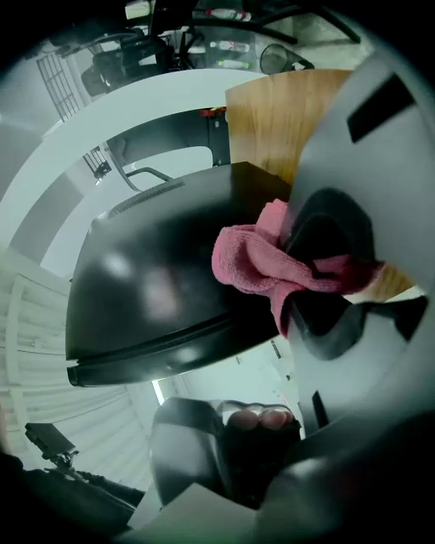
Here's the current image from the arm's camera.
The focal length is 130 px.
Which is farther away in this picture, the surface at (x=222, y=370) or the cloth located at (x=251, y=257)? the surface at (x=222, y=370)
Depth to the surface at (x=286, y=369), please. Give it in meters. roughly 2.15 meters
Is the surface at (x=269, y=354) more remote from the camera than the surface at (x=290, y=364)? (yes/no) yes
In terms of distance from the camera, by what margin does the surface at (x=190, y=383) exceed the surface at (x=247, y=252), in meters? roughly 2.58 meters
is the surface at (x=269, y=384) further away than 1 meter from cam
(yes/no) yes
